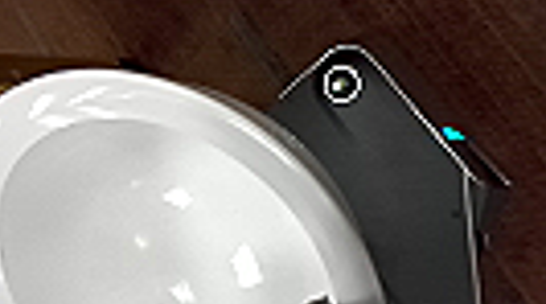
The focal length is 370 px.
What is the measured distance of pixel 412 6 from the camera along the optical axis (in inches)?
27.94

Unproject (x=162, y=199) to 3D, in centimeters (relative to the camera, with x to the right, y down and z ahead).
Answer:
(-4.7, 2.0, 16.0)

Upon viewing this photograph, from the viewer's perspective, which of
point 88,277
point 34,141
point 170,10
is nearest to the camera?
point 34,141

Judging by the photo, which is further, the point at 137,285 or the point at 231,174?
the point at 137,285

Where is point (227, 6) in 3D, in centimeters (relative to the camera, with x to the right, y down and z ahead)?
(-10.7, -35.0, 89.5)

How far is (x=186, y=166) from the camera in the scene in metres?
0.152

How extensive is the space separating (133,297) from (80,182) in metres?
0.056

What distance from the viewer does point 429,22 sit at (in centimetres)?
70.3

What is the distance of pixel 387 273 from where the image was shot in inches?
20.55

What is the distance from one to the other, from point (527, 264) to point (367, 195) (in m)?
0.460

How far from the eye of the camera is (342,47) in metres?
0.518

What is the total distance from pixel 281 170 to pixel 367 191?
42.3 centimetres

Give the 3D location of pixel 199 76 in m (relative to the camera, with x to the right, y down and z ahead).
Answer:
(-0.191, -0.199, 0.978)

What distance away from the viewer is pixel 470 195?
1.472ft

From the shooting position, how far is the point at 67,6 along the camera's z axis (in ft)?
3.779

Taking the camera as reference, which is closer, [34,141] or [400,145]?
[34,141]

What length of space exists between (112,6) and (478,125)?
99.0cm

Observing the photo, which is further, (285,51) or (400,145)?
(285,51)

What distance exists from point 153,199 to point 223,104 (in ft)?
0.207

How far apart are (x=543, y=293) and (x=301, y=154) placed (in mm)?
848

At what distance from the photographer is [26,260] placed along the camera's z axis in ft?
0.528

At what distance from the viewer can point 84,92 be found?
130 mm

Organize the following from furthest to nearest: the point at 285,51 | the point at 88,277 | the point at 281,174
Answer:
1. the point at 285,51
2. the point at 88,277
3. the point at 281,174
